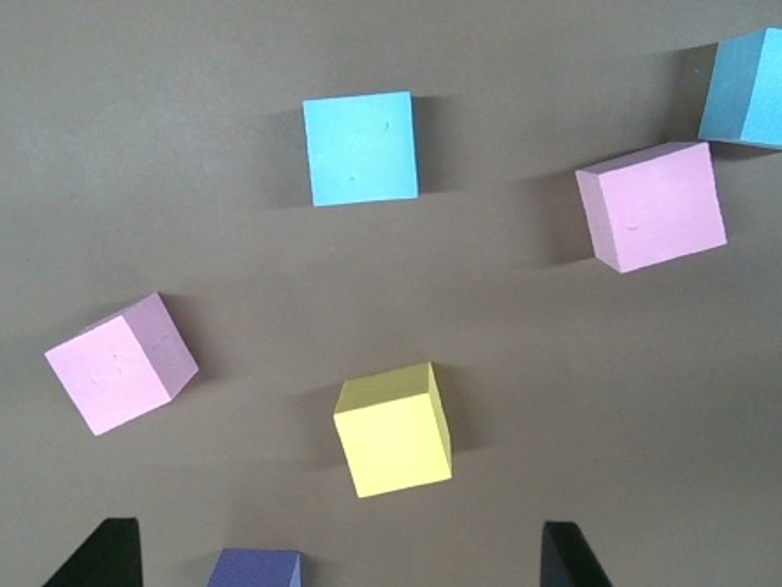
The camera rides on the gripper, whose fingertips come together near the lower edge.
the pink block at pixel (125, 366) lateral offset from jaws (mm; count left as positive):
+152
the yellow cube lateral offset from jaws (mm; use signs: + is left):
-15
fingertip plane to the yellow cube (mm):
258
gap fingertips the light blue block at pixel (361, 136) (mm):
271
